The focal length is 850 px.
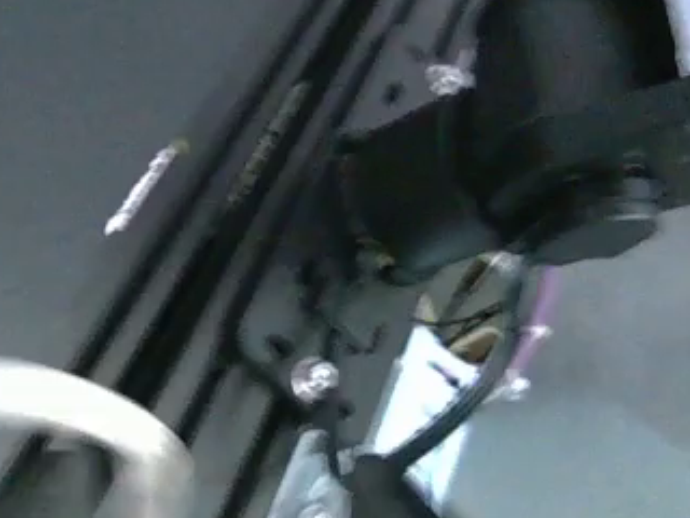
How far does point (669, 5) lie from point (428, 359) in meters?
0.175

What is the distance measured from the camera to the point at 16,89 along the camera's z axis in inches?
10.39

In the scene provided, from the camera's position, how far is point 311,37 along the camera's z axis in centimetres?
38.0

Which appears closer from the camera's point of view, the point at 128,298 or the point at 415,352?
the point at 128,298

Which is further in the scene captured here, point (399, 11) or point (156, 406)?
point (399, 11)

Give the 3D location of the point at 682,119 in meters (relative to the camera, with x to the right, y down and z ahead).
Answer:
(0.090, -0.038, 0.242)

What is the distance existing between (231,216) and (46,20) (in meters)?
0.098

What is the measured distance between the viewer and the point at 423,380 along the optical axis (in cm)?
36.8

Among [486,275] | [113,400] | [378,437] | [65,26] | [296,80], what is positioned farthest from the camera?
[486,275]

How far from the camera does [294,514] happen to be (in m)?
0.297

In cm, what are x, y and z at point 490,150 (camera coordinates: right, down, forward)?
(4.6, -3.6, 28.3)

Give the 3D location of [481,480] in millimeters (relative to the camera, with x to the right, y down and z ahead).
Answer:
(56, 92, 376)

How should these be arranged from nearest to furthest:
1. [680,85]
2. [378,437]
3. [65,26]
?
1. [680,85]
2. [65,26]
3. [378,437]

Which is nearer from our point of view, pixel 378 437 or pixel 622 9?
pixel 622 9

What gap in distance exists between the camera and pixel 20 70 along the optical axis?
0.267 meters

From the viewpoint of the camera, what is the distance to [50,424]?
248mm

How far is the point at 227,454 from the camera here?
0.287 metres

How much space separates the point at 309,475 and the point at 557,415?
0.167 m

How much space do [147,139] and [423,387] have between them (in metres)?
0.156

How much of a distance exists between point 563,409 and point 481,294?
74mm

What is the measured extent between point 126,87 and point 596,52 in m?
0.157

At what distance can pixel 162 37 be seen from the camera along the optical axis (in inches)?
12.41

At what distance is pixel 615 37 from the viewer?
0.856 feet
